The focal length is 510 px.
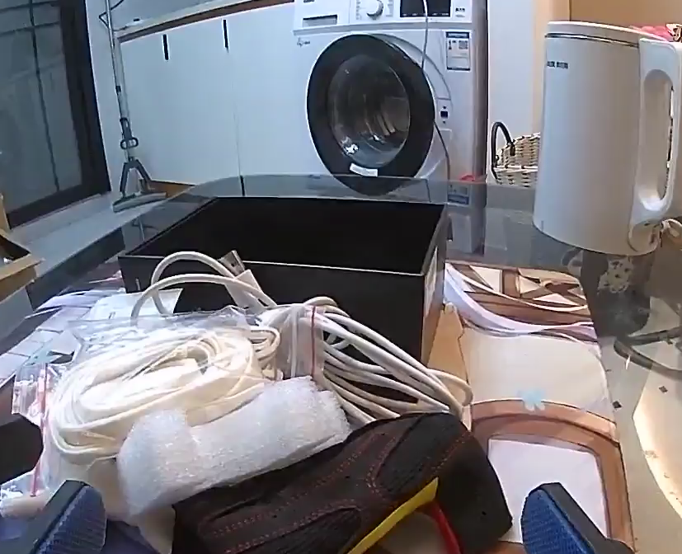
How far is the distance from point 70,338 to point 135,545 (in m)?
0.211

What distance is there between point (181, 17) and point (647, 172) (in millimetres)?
2010

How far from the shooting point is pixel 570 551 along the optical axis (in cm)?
7.9

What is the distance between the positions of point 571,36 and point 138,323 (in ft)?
1.438

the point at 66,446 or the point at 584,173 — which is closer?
the point at 66,446

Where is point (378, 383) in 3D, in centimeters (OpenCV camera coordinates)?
(1.6, 4.6, 21.5)

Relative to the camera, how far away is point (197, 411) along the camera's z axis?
16.9 centimetres

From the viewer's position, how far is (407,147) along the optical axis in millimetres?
1339

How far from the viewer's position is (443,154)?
53.87 inches

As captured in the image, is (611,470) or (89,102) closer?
(611,470)

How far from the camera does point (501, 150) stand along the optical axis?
1149 mm

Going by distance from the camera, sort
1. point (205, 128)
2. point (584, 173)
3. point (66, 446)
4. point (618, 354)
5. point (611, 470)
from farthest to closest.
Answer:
point (205, 128) → point (584, 173) → point (618, 354) → point (611, 470) → point (66, 446)

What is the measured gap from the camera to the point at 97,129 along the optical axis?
2.243m

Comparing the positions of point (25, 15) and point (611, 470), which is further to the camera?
point (25, 15)

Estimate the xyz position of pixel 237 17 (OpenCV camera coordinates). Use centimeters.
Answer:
(-36.9, -99.2, 170.8)

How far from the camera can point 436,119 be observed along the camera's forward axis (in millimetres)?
1347

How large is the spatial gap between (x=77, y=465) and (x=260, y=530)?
7.7 centimetres

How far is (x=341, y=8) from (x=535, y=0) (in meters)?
0.563

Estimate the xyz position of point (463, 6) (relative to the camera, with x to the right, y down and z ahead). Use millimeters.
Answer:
(328, -726, 1179)

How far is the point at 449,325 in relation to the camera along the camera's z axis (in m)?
0.333

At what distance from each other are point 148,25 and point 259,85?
77.6 cm

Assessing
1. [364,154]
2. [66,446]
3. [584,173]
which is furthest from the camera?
[364,154]

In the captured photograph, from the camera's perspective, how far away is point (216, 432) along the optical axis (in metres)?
0.155
